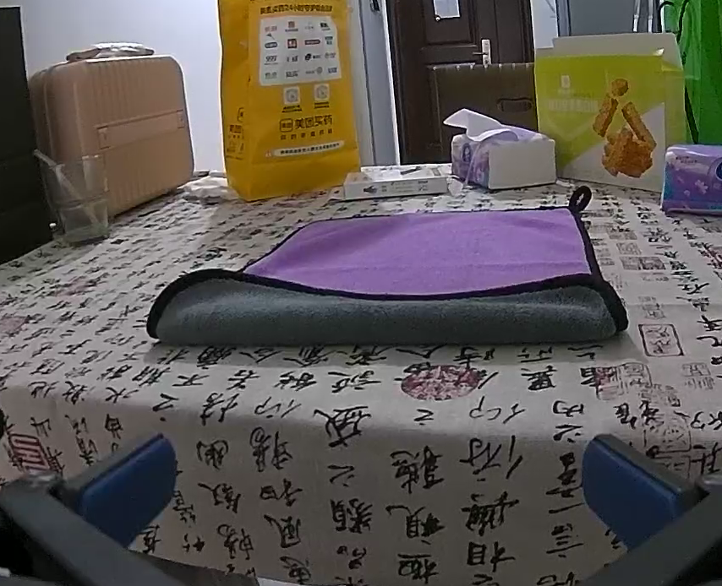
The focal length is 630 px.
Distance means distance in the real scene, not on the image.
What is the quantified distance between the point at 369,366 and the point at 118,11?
3.57 meters

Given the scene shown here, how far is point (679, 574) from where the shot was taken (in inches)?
2.42

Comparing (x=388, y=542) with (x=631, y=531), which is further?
(x=388, y=542)

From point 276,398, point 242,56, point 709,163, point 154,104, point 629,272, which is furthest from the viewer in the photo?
point 154,104

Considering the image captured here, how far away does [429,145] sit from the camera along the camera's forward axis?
5140 millimetres

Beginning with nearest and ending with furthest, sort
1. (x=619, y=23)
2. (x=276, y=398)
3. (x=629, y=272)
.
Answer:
(x=276, y=398) < (x=629, y=272) < (x=619, y=23)

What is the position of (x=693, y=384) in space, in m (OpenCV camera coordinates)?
(0.169, 0.047, 0.286)

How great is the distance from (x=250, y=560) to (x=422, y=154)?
5.04 m

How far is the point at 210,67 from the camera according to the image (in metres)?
3.17

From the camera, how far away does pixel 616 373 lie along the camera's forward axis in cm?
30.7

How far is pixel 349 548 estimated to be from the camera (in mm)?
310

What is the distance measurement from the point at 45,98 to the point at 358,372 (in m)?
0.69

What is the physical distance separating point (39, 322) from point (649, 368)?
1.503 ft

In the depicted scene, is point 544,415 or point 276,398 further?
point 276,398

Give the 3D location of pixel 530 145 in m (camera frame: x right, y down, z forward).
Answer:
(0.217, -0.190, 0.774)

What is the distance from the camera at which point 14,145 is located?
2.302 ft

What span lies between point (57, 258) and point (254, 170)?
0.30 meters

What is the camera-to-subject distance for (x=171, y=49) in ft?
10.45

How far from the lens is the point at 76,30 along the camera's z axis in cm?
328.6

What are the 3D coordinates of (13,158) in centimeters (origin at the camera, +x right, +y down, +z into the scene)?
(-44.3, -17.0, 70.0)

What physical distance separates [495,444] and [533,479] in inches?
0.95

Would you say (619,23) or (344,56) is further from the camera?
(619,23)

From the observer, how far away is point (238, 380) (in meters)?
0.35
